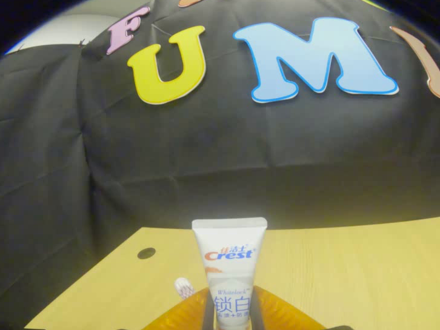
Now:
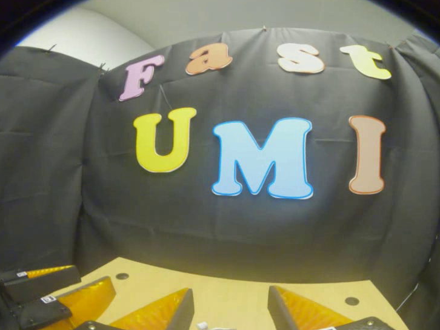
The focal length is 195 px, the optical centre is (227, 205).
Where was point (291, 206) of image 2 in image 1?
[374, 106]
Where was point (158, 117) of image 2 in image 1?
[156, 46]
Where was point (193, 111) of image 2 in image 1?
[200, 28]
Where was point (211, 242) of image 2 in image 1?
[269, 178]
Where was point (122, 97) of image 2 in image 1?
[109, 51]
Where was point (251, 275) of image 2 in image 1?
[333, 218]
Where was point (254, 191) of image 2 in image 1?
[317, 88]
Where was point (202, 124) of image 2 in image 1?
[215, 37]
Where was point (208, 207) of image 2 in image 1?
[252, 124]
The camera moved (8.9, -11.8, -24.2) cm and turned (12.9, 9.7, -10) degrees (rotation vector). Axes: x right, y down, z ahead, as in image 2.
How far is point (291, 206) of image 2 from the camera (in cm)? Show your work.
Same point in image 1: (374, 106)
Lens distortion: too large to triangulate
Depth by eye: about 62.8 cm
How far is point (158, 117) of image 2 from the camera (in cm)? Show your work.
Same point in image 1: (156, 46)
Lens distortion: too large to triangulate
Depth by eye: about 75.1 cm
